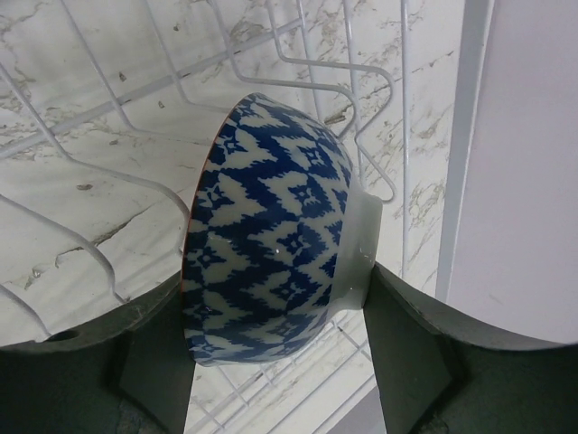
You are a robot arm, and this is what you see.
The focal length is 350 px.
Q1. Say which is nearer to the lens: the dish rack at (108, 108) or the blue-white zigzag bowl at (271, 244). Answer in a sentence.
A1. In the depth comparison of the dish rack at (108, 108) and the blue-white zigzag bowl at (271, 244), the closer one is the blue-white zigzag bowl.

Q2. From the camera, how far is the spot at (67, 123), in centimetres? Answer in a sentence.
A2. The spot at (67, 123) has a depth from the camera of 16.6 centimetres.

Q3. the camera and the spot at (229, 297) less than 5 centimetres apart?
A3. no

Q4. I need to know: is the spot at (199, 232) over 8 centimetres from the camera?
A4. yes

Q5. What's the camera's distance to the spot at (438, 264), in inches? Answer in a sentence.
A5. From where the picture was taken, the spot at (438, 264) is about 21.0 inches away.

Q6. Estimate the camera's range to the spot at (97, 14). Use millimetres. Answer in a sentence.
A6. The z-distance from the camera to the spot at (97, 14) is 155 millimetres.

